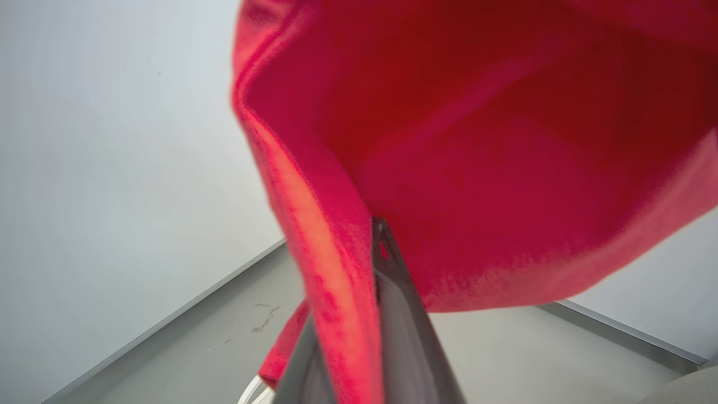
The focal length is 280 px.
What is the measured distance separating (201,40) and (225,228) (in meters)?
0.36

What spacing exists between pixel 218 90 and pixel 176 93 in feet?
0.23

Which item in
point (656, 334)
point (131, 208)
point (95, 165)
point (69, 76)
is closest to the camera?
point (69, 76)

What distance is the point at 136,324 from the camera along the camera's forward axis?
51.3cm

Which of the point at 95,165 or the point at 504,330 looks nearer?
the point at 95,165

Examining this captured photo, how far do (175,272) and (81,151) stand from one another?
0.28m

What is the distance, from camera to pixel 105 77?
1.197ft

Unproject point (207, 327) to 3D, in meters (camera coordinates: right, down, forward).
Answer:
(-0.343, 0.288, 0.617)

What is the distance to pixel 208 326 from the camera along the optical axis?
0.62 metres

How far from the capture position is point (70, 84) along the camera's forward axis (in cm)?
34.0

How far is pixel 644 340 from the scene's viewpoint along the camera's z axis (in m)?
0.53

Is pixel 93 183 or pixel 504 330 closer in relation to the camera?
pixel 93 183

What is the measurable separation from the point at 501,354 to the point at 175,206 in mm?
719

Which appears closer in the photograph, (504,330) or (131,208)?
(131,208)

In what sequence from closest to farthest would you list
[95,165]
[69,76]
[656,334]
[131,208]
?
[69,76] < [95,165] < [131,208] < [656,334]

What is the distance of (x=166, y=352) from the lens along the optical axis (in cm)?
56.7

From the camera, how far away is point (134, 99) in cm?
39.6

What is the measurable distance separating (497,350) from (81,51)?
87.8cm

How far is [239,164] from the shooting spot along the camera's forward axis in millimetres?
575

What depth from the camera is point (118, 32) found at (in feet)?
1.18

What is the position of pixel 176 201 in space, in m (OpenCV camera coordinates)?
(-0.332, 0.000, 0.497)

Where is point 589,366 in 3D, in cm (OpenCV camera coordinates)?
(48.6, 34.6, 55.2)

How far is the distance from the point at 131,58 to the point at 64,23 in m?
0.08
